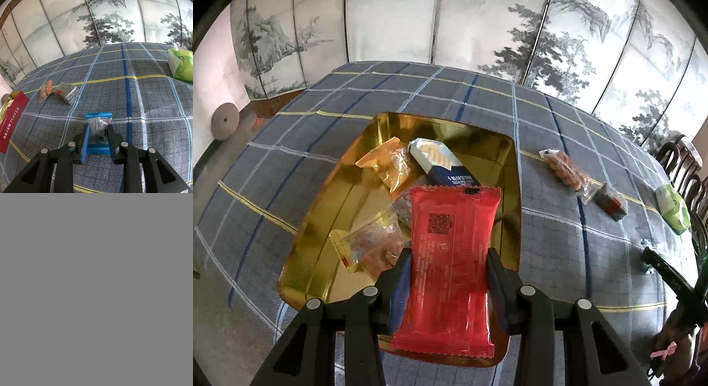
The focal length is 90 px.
Operator: How far is it from pixel (148, 130) over to the silver packet at (67, 92)? No need to be exact.
Robot: 162 mm
Operator: How far away from the viewer does the silver packet at (67, 92) sit? No need to be exact.
Robot: 182 mm
Operator: which of the plaid tablecloth at (151, 104) and pixel (169, 136) does the camera see from farther away
Robot: the plaid tablecloth at (151, 104)
Operator: How do pixel (158, 79) and pixel (148, 40) compare, which is closer to the camera?
Robot: pixel (158, 79)
